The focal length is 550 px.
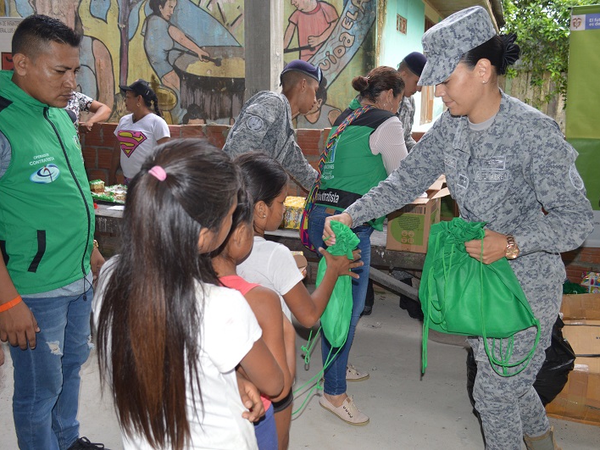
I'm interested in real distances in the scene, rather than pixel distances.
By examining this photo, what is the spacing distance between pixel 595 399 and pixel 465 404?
2.48ft

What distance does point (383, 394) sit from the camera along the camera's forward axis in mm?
3679

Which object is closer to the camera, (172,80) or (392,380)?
(392,380)

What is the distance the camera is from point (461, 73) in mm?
2125

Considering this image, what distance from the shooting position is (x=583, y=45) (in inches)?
167

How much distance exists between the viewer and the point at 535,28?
13.2 metres

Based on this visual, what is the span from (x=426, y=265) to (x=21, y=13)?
8.26 meters

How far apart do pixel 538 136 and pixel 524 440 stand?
1.64m

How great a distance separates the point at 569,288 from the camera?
4.15m

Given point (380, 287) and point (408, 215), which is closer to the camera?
point (408, 215)

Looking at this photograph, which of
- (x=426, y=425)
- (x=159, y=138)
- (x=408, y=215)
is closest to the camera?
(x=426, y=425)

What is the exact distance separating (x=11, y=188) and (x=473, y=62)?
1.90m

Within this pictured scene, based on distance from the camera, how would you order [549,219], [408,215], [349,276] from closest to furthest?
[549,219] → [349,276] → [408,215]

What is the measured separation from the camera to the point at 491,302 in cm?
211

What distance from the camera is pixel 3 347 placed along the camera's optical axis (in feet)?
14.2

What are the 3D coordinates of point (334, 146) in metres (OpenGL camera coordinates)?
(0.20, 0.47, -3.23)

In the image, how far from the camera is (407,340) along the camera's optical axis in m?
4.49

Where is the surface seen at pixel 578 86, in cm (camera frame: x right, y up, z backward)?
(220, 109, -429)

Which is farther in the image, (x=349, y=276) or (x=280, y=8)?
(x=280, y=8)

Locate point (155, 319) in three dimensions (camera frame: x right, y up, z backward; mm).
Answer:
(-345, -227, -1312)

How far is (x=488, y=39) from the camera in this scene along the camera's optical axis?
209 centimetres

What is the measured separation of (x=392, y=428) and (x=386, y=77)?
2113mm

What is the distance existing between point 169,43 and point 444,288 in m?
9.24
